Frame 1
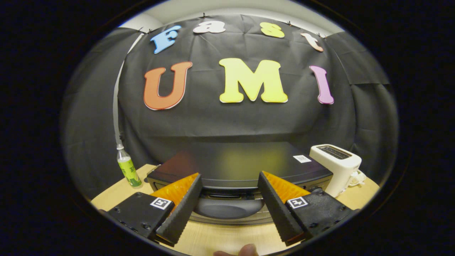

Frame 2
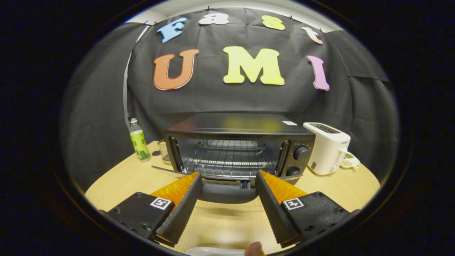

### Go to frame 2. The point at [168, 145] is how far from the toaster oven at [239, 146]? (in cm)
26.8 cm

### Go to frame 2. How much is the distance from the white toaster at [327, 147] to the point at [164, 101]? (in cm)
76.3 cm

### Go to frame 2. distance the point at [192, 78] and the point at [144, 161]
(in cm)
52.3 cm

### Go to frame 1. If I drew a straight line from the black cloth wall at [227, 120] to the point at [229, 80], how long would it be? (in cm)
23.1 cm

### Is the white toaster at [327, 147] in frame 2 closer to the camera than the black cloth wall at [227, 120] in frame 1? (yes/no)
yes

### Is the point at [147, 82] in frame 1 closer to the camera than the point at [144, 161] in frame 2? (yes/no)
no

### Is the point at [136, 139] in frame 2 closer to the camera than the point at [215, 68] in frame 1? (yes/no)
yes

